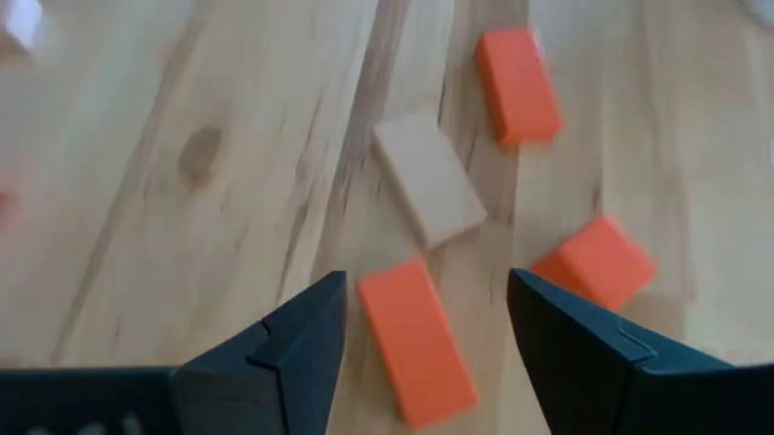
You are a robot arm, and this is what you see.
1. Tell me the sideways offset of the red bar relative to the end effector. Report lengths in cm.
Left 0.3cm
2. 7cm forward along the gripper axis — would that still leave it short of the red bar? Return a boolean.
False
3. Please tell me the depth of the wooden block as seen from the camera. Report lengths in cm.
17.7cm
